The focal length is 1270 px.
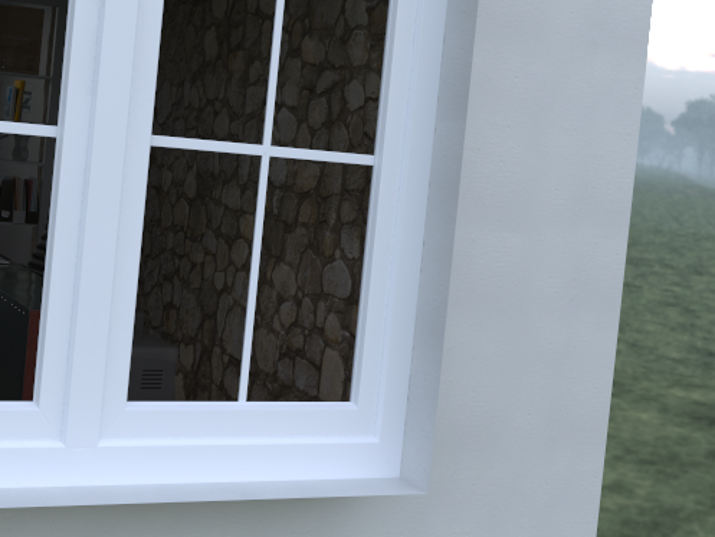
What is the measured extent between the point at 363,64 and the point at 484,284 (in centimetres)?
168

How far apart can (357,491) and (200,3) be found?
151 inches

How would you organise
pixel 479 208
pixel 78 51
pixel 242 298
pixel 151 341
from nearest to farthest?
pixel 78 51 < pixel 479 208 < pixel 242 298 < pixel 151 341

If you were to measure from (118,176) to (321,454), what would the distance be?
0.79 m

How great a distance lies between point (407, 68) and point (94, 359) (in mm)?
953

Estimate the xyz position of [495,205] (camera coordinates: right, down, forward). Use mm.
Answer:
(340, -158, 3175)

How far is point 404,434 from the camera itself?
2.97 metres

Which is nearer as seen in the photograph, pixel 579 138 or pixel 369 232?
pixel 369 232

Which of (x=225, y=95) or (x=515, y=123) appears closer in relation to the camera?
(x=515, y=123)

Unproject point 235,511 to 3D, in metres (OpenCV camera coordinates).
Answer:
(-0.28, 0.56, 2.95)

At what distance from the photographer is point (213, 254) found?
5.86 metres

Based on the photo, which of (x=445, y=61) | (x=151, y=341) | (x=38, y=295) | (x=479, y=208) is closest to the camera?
(x=445, y=61)

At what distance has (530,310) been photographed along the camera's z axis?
326 centimetres

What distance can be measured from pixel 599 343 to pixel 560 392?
168 mm

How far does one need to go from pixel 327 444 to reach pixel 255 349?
2534mm

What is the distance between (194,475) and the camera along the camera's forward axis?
2.74m

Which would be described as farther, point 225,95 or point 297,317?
point 225,95

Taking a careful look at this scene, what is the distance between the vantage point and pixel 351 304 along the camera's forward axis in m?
4.65

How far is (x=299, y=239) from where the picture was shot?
5.04m

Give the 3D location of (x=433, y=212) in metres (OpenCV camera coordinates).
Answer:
(0.17, -0.13, 2.90)

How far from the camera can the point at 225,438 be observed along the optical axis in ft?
9.12

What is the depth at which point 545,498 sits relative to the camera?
11.0 ft

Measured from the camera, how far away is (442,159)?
2.87 metres
